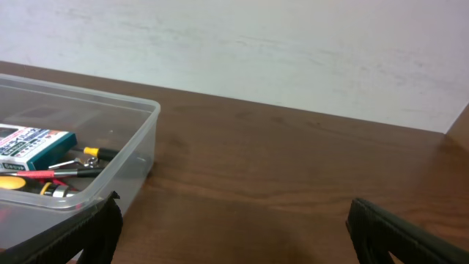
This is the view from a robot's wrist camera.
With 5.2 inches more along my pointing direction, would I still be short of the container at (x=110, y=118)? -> yes
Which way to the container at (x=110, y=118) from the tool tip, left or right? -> left
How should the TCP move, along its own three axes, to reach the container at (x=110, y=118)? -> 6.9 inches left; 2.1 inches down; 9.5 inches forward
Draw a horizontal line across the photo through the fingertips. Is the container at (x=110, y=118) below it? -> no
